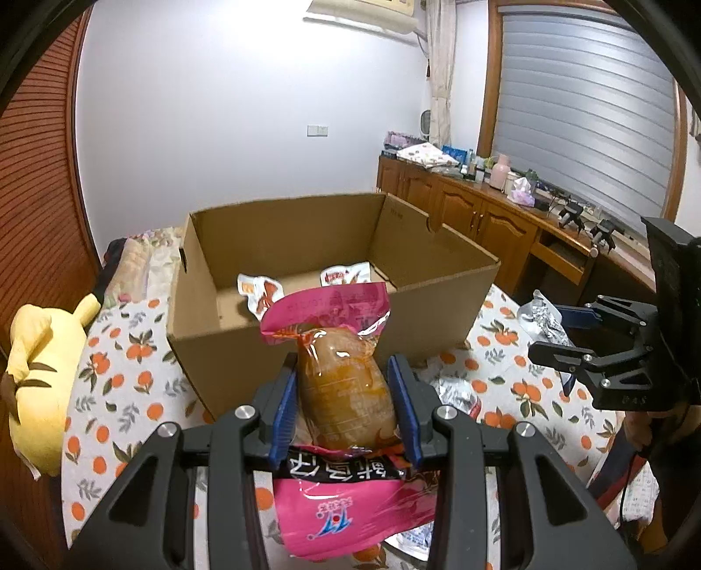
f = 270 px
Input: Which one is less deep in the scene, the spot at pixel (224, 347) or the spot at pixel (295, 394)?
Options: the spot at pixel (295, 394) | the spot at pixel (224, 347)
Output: the spot at pixel (295, 394)
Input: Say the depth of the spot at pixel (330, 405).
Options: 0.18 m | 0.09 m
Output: 0.09 m
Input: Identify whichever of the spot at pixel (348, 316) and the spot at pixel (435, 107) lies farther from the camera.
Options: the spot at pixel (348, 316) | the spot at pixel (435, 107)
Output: the spot at pixel (435, 107)
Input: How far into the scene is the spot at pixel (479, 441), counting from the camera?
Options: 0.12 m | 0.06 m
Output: 0.06 m
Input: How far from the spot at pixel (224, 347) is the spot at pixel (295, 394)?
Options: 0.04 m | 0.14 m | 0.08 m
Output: 0.08 m
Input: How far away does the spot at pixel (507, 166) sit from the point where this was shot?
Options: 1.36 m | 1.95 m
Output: 1.36 m
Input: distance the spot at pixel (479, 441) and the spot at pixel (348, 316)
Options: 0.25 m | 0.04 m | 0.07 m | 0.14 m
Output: 0.07 m
